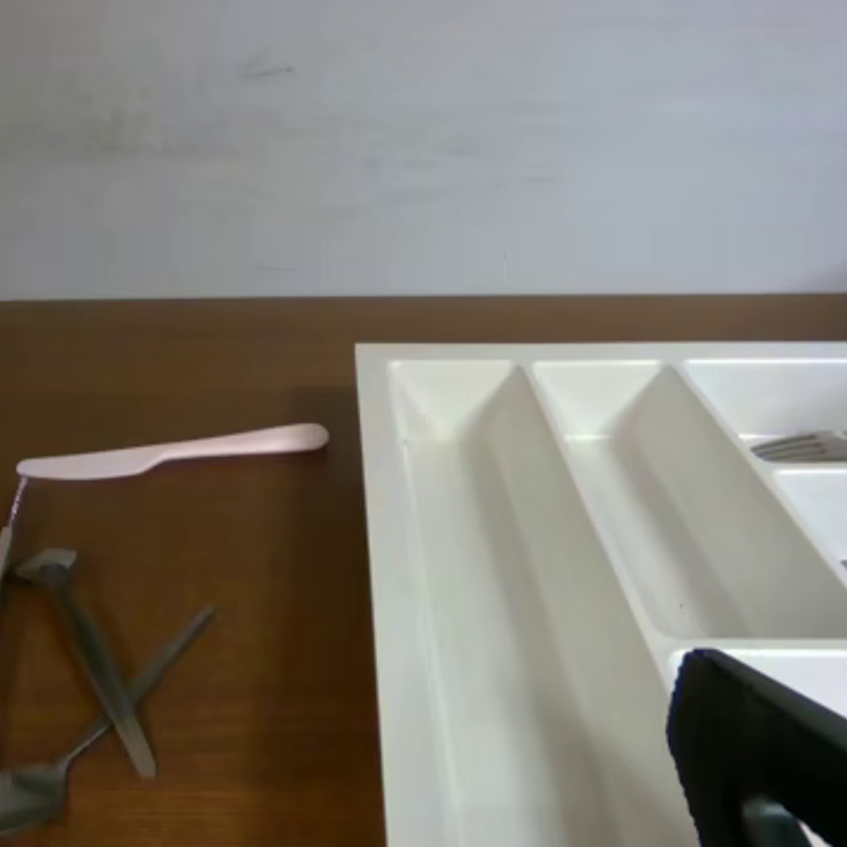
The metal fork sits 0.441 m from the gripper's fingertips.
